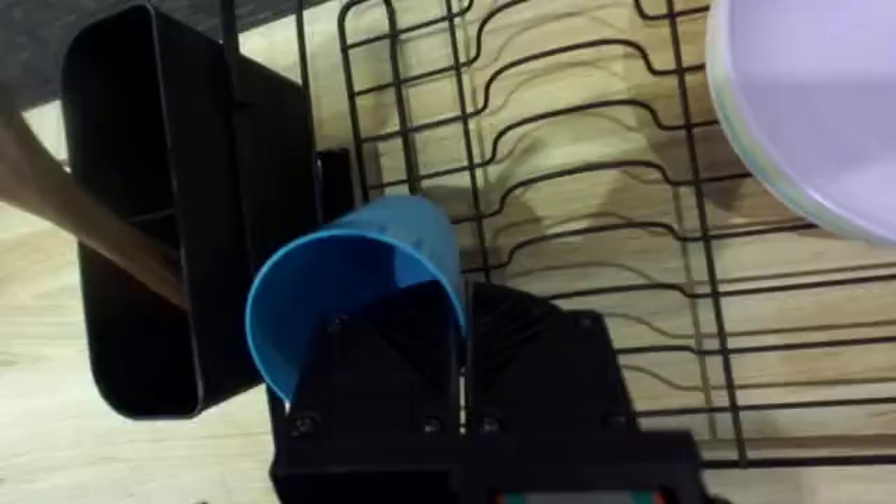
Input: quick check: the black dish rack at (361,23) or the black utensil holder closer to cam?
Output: black utensil holder
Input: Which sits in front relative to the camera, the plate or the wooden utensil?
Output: wooden utensil
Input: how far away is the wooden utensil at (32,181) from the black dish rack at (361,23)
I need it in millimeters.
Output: 212
